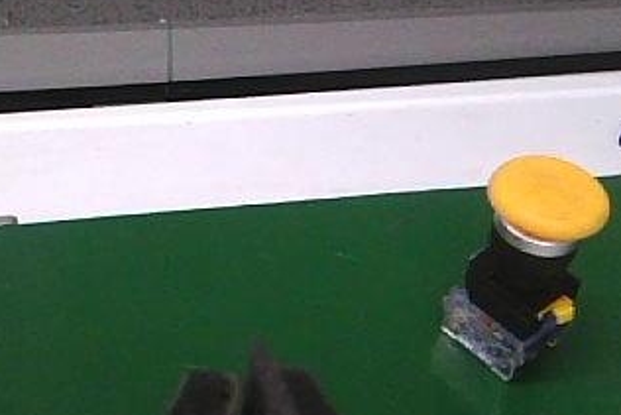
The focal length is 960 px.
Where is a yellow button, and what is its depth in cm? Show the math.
Location: (545, 197)
Edges: (490, 198), (608, 198)
Span in pixels = 608 − 490 = 118 px
Physical span ≈ 3.6 cm
Distance = focal length × physical span ÷ span in pixels = 960 × 3.6 ÷ 118 = 29.3 cm
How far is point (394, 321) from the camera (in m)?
0.36
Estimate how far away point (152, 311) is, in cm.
36.2
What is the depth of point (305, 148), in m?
0.55
